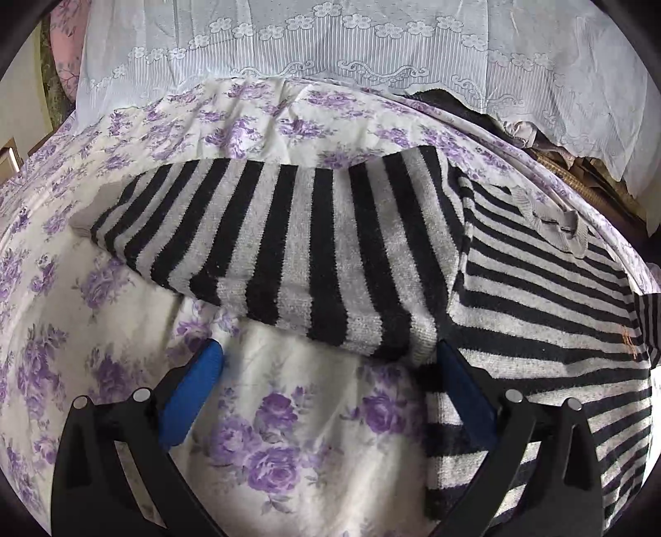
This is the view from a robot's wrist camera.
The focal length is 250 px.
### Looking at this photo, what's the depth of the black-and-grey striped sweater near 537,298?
~13.3 centimeters

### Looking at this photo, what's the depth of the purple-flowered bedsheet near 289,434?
~8.5 centimeters

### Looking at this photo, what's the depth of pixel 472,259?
~15.2 centimeters

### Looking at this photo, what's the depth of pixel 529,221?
~21.0 centimeters

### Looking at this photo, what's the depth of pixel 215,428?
~8.1 centimeters

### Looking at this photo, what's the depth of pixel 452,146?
~26.6 centimeters

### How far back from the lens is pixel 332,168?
~19.8 centimeters

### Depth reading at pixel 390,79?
~38.1 centimeters

